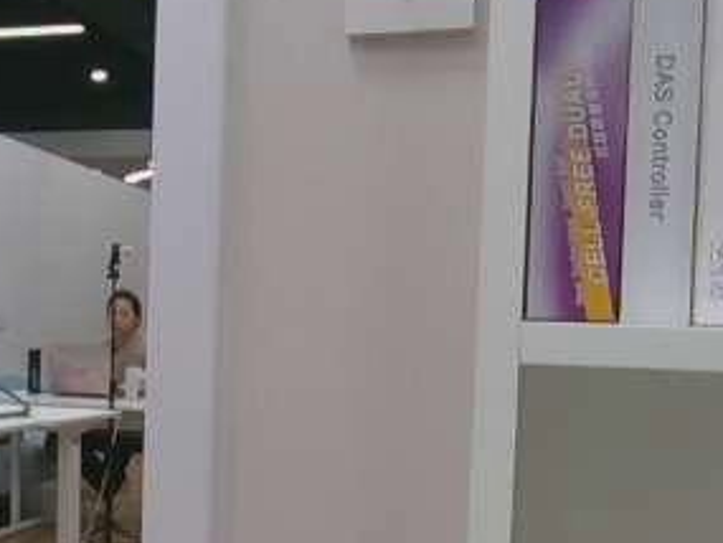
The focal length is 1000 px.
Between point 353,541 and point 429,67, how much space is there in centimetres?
32.8

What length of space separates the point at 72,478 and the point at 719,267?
325.8 centimetres

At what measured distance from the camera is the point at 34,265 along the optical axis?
5.596 meters

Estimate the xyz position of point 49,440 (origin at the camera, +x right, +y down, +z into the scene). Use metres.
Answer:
(-1.547, 0.829, 4.739)

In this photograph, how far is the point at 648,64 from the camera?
1.602 ft

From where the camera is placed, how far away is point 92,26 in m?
6.561

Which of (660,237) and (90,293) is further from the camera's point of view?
(90,293)

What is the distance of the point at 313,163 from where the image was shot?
708mm

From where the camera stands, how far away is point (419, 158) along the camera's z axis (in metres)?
0.694

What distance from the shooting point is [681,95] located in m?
0.484

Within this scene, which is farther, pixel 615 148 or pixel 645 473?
pixel 645 473

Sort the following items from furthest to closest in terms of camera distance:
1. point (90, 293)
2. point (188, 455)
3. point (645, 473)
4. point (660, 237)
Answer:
point (90, 293), point (188, 455), point (645, 473), point (660, 237)

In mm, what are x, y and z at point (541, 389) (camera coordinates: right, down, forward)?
(114, 77, 656)

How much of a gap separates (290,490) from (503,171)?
34.5cm

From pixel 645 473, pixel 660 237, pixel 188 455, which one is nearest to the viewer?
pixel 660 237

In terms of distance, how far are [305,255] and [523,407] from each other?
181mm

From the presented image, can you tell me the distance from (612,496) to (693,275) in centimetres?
22.2

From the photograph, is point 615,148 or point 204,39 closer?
point 615,148

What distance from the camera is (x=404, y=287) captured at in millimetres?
690

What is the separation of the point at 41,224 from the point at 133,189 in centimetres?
107.0

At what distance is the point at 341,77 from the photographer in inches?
27.87

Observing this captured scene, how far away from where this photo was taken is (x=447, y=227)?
2.255ft

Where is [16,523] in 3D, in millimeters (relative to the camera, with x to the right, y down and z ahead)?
(-1657, 1205, 4539)
